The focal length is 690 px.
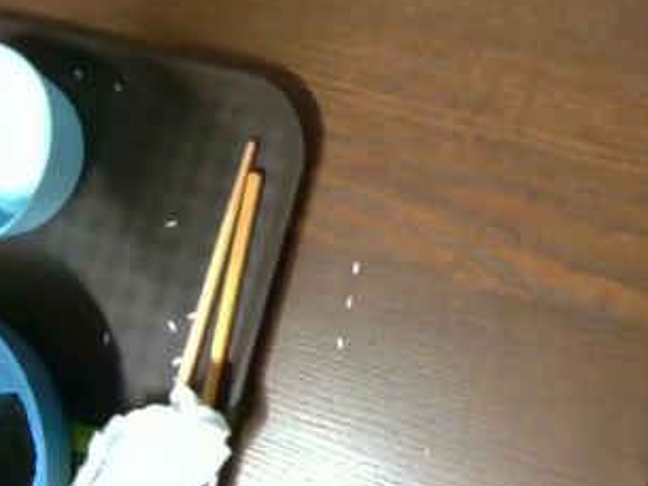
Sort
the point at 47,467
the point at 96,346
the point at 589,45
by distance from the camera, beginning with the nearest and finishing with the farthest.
the point at 589,45 < the point at 47,467 < the point at 96,346

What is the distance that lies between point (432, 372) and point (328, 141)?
141mm

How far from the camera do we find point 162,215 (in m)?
0.420

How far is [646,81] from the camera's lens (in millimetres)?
343

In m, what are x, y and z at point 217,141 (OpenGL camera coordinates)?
(-0.061, 0.060, -0.411)

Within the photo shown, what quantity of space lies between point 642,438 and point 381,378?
13.7 centimetres

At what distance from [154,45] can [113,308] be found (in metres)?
0.162

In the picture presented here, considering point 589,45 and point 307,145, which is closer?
point 589,45

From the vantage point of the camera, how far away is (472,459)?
361mm

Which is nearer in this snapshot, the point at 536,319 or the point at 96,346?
the point at 536,319

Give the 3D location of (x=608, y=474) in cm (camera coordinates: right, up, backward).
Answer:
(14.3, -11.6, -34.0)

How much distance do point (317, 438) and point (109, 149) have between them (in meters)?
0.213

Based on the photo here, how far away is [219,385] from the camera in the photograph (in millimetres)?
400

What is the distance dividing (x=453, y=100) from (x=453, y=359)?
14.1 centimetres

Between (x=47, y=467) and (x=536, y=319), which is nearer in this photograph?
(x=536, y=319)

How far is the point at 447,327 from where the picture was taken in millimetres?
369

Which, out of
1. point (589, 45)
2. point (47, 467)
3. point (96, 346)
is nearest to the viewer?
point (589, 45)

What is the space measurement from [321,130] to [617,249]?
6.89 inches

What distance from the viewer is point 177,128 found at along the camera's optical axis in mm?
420

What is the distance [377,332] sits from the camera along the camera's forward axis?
1.247ft

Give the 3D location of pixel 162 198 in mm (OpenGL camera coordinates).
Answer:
(-94, 27, -420)

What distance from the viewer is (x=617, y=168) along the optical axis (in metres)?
0.346

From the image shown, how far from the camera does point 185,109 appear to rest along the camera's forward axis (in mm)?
419
